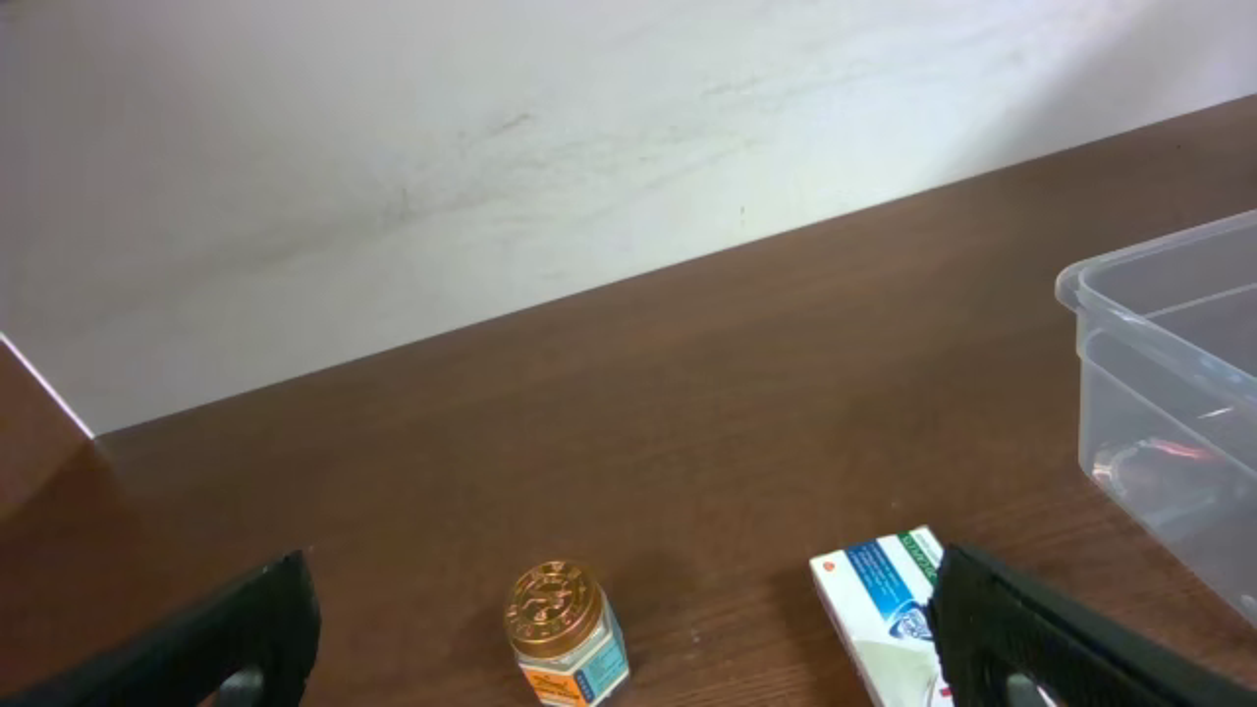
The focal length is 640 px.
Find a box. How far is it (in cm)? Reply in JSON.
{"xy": [874, 578], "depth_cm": 24.6}
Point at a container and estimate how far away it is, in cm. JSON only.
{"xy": [1159, 295], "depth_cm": 27.0}
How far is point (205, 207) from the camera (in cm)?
55.6
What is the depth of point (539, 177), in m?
0.57
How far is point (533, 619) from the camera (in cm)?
24.1
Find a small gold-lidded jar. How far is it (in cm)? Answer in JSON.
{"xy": [564, 637], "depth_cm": 23.5}
